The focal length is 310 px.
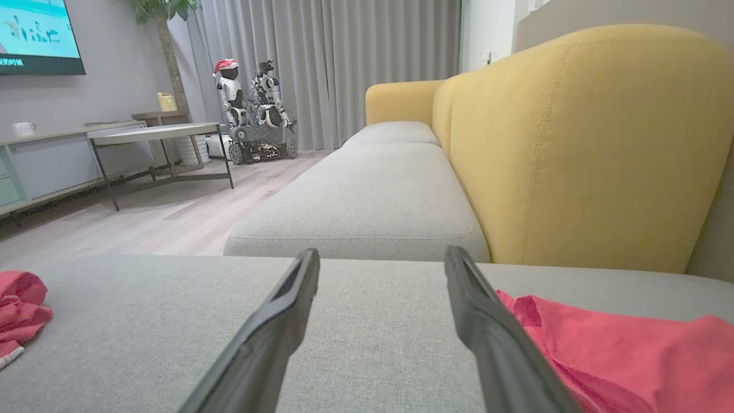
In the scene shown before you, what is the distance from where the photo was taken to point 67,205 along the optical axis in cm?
226.7

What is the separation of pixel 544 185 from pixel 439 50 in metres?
3.380

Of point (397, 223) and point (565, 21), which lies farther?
point (565, 21)

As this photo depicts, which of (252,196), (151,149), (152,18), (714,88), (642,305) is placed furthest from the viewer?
(152,18)

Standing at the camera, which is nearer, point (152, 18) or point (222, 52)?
point (152, 18)

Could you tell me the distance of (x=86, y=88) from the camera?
2.482 meters

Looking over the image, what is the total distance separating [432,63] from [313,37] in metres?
1.323

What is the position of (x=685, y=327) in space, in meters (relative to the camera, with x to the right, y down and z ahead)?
(0.245, 0.092, 0.217)

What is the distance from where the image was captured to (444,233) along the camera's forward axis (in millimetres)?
606

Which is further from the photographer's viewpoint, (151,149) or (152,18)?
(152,18)

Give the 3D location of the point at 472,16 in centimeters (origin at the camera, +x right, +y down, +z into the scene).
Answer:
(87.4, -155.9, 265.8)

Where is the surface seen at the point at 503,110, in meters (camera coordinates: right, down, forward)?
(0.260, -0.183, 0.604)

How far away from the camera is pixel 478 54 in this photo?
2417 millimetres

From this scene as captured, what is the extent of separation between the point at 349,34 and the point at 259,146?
5.053 feet

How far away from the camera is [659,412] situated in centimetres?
15.3

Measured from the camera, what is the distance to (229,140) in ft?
11.077

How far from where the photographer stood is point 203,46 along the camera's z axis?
3.799 meters

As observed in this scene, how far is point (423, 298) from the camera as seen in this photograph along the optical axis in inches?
13.07

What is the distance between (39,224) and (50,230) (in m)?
0.232

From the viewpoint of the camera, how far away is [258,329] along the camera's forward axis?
0.243ft

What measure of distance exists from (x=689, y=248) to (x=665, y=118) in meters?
0.227

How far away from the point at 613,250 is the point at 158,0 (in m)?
3.837

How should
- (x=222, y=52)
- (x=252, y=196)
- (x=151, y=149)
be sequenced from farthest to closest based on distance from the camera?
(x=222, y=52) → (x=151, y=149) → (x=252, y=196)
